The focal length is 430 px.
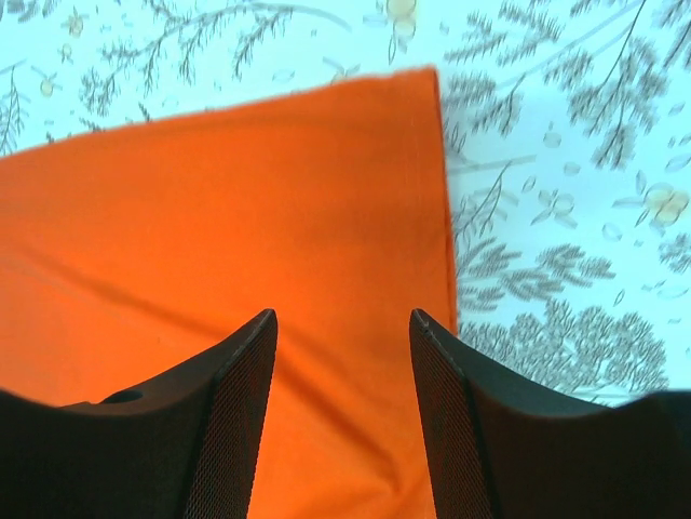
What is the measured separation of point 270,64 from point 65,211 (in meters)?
0.165

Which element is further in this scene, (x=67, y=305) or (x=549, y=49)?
(x=67, y=305)

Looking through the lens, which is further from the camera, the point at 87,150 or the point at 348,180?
the point at 87,150

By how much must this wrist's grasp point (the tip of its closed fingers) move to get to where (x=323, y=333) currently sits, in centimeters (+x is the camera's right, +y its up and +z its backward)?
(-1.1, -2.0, -9.2)

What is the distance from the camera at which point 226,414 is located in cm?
8.7

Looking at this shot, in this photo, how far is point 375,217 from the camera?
0.699 feet

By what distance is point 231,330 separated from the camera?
255mm

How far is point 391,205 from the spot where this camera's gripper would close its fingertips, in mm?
80

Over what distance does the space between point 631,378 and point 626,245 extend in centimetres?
6.8

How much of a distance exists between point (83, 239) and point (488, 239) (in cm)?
24.3

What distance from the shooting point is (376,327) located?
232mm

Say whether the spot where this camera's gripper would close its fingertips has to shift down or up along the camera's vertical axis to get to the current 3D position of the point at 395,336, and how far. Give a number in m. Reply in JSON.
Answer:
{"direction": "down", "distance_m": 0.020}

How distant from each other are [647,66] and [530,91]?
0.042 metres

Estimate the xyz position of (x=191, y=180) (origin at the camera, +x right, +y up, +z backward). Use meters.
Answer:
(-0.085, 0.047, -0.234)

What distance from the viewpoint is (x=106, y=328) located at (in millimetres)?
285

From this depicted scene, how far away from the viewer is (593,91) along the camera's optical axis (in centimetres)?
17.2

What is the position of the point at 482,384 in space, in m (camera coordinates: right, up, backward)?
(0.027, -0.023, -0.082)

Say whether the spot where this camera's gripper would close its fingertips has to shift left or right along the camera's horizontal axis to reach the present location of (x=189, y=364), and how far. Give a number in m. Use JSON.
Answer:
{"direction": "left", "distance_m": 0.034}

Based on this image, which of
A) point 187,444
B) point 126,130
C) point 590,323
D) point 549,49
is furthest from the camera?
point 126,130

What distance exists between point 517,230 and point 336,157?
3.67 inches

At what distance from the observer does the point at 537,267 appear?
0.656ft

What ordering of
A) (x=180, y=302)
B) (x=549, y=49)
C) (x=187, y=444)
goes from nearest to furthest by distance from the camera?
(x=187, y=444) → (x=549, y=49) → (x=180, y=302)

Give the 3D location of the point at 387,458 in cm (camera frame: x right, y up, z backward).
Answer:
(2.5, -11.7, -25.3)

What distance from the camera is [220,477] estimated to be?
8.3 centimetres

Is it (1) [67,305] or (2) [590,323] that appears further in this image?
(1) [67,305]

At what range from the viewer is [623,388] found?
0.207 m
